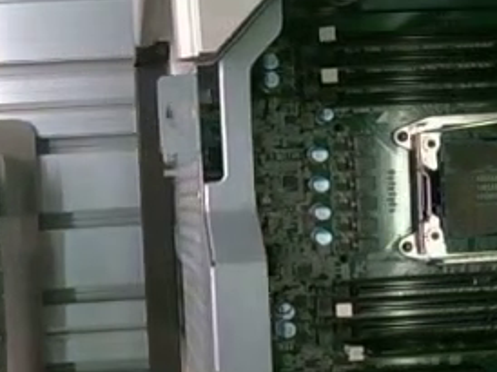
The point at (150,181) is 18 millimeters above the table.
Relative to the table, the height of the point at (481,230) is 19 millimeters.
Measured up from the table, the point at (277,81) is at 24 millimeters.
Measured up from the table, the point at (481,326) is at 19 millimeters.
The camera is 376 millimeters above the table.
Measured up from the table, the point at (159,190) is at 19 millimeters.
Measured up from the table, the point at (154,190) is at 19 millimeters.
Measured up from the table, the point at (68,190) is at 0 millimeters.
